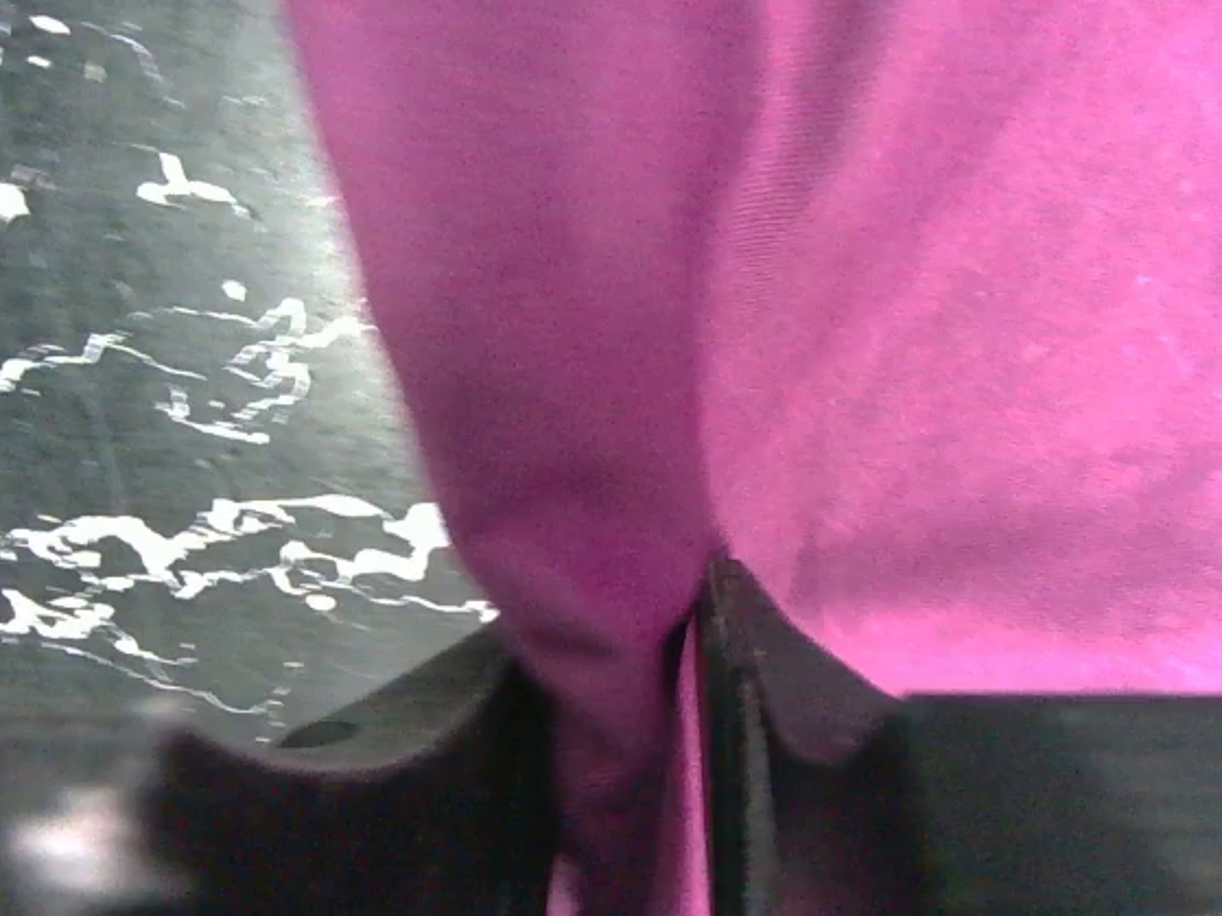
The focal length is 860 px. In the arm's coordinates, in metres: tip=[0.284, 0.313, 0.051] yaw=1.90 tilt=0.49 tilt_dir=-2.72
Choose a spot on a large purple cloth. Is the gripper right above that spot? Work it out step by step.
Large purple cloth: pixel (938, 280)
Where the gripper would land: (639, 572)
Offset right in the picture ≈ 0.051 m
Offset up in the picture ≈ 0.047 m
Picture right, in the arm's axes = (cos(yaw), sin(yaw)) = (cos(1.90), sin(1.90)) = (-0.323, 0.946)
Picture up, in the arm's axes = (-sin(yaw), cos(yaw)) = (-0.946, -0.323)
Move = offset right × picture right + offset up × picture up = 0.051 × (-0.323, 0.946) + 0.047 × (-0.946, -0.323) = (-0.061, 0.033) m
Goal = tip + move = (0.284, 0.313) + (-0.061, 0.033) = (0.223, 0.346) m
Length of the move = √((-0.061)² + 0.033²) = 0.069 m
Lined up (within 0.02 m)? 0.069 ≥ 0.02, so no
